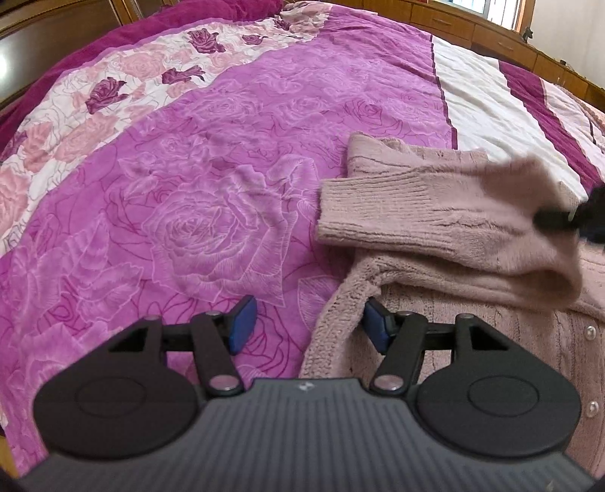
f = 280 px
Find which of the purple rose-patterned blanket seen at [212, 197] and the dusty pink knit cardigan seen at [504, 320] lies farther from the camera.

the purple rose-patterned blanket

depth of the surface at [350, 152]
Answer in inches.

around 9.5 inches

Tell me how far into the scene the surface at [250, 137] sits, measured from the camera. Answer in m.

around 0.290 meters

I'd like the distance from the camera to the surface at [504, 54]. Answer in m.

around 1.526 meters

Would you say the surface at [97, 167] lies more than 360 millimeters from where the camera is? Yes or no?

no

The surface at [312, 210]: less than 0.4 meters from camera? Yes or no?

yes

